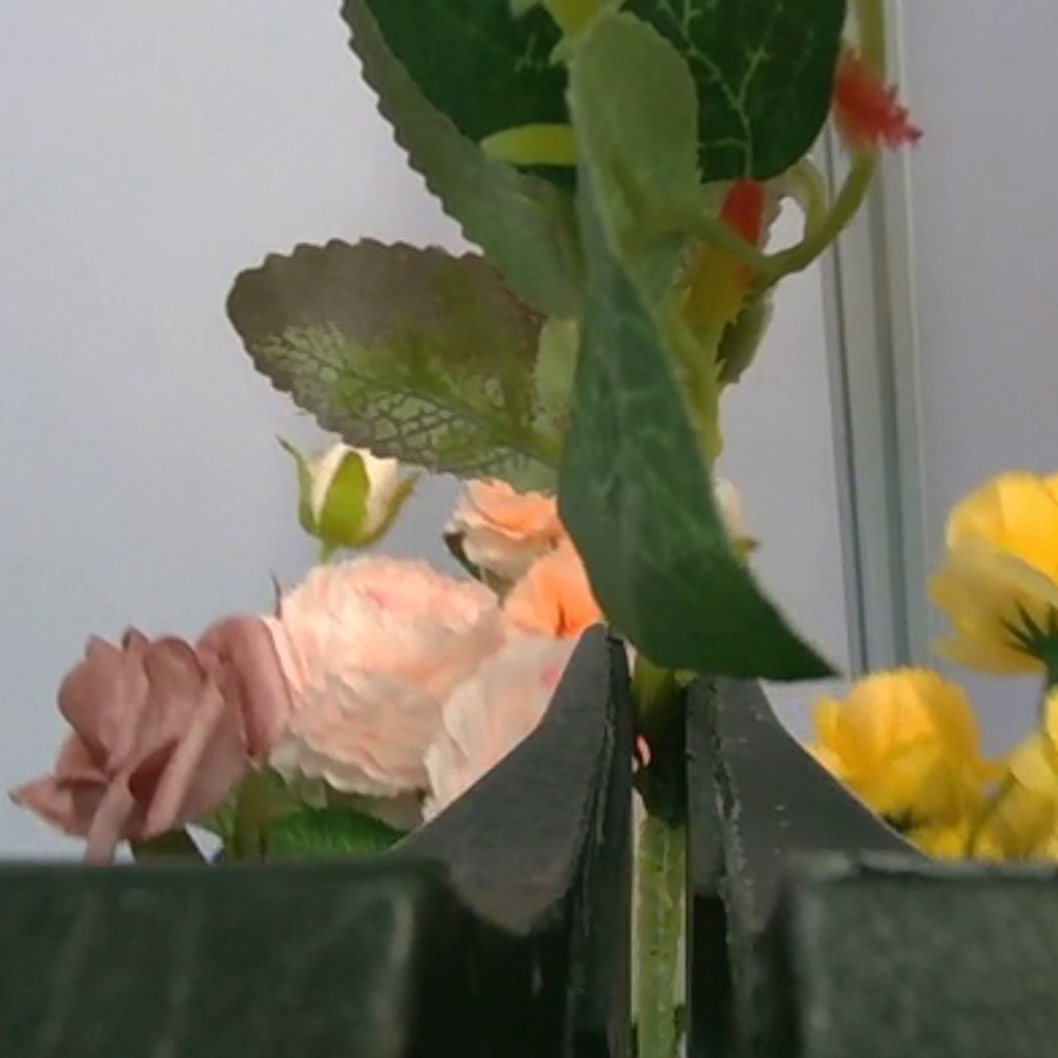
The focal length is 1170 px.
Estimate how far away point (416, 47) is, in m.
0.10
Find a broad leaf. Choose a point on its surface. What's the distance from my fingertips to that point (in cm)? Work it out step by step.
Where the fingertips would meet: at (660, 656), depth: about 14.9 cm
Broad leaf: at (381, 325), depth: about 12.7 cm
Forward = object depth - fingertip depth = 12.7 - 14.9 = -2.2 cm
Right of the fingertips: about -3.0 cm
Down from the fingertips: about -3.9 cm
Straight-line distance = sqrt(forward^2 + right^2 + down^2) = sqrt((-2.2)^2 + (-3.0)^2 + (-3.9)^2) = 5.4 cm
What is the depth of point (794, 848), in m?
0.08
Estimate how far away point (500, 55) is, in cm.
9.4
